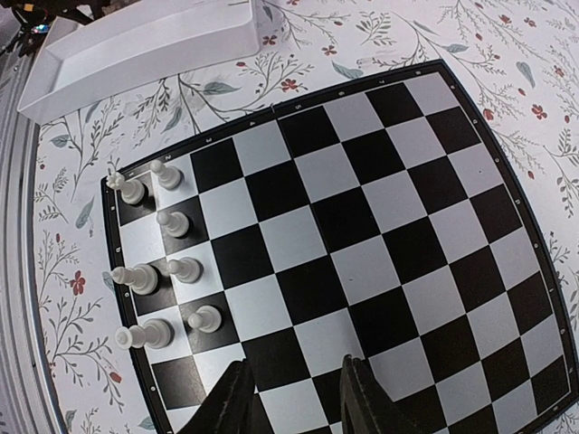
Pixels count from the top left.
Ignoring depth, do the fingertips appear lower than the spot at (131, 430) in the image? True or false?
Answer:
false
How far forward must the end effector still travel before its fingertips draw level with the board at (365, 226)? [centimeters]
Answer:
9.2 centimeters
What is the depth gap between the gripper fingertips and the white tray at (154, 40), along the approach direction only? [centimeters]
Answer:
25.1 centimeters
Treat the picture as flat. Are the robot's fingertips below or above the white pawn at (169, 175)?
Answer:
below
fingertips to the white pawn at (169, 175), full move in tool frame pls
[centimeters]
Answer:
left by 7.9 centimeters; up by 3.0 centimeters; forward by 11.9 centimeters
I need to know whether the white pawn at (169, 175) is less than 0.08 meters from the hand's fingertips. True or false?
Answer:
false
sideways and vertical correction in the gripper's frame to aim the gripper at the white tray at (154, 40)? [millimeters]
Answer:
left by 141 millimeters; up by 139 millimeters
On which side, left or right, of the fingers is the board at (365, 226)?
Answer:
right
